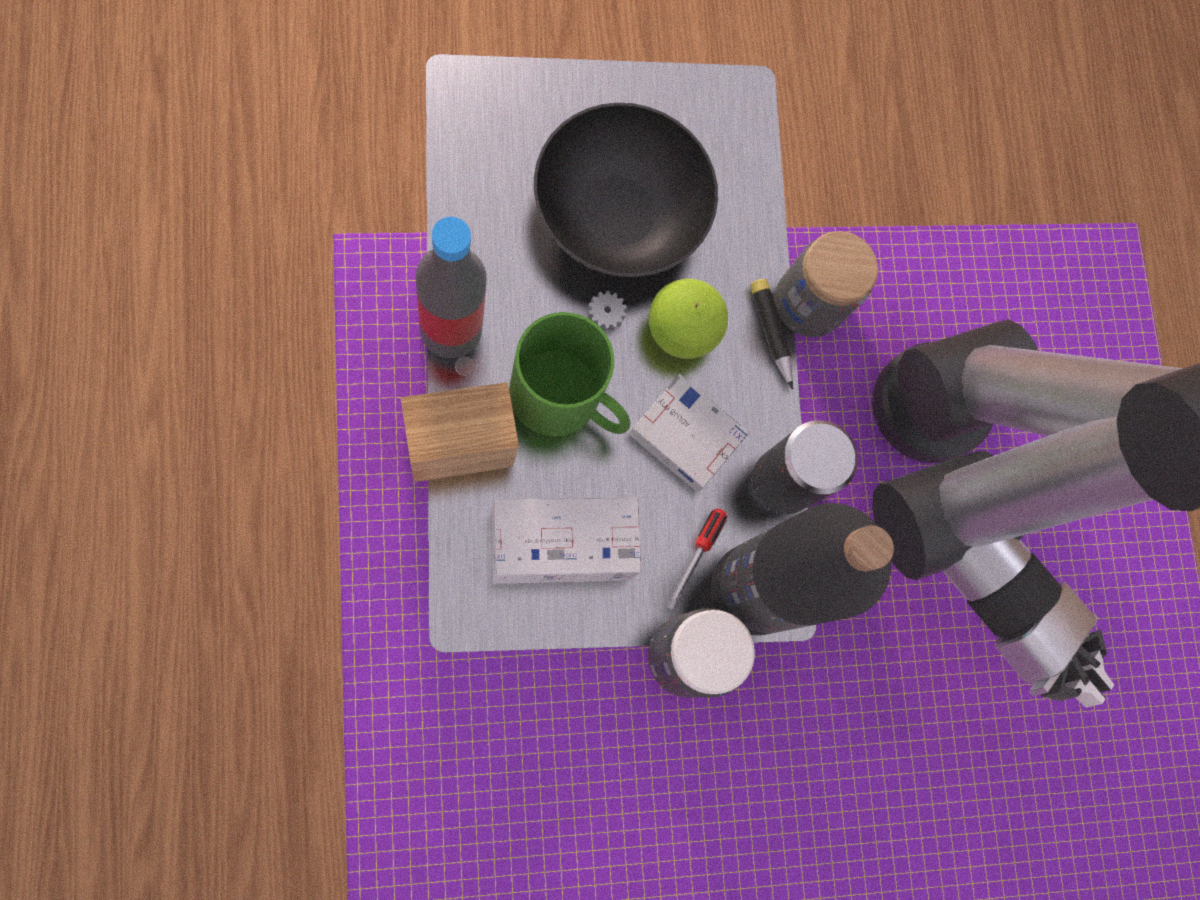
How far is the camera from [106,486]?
1914mm

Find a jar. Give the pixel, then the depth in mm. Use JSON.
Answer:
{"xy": [826, 284], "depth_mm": 1054}

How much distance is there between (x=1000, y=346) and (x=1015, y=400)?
0.09m

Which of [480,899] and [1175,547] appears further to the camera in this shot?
[1175,547]

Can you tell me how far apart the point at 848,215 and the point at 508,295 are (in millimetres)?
1244

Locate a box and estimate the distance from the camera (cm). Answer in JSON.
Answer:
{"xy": [688, 433], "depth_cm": 109.0}

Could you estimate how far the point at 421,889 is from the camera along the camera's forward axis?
3.282 ft

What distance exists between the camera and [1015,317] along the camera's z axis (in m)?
1.19

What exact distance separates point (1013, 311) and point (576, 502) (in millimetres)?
518

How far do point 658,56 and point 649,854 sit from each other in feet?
5.35

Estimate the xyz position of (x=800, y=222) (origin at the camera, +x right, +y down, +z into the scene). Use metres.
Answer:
(0.380, -0.431, 2.177)

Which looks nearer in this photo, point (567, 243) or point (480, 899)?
point (480, 899)

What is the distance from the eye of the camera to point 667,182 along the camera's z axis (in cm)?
115.7

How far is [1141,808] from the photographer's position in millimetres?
1097

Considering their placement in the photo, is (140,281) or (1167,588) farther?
(140,281)

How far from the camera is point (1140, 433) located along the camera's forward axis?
2.535 feet

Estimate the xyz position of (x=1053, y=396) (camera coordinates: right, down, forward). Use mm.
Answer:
(350, -41, 887)

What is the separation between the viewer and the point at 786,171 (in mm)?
2196

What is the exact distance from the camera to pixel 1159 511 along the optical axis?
1.16 metres
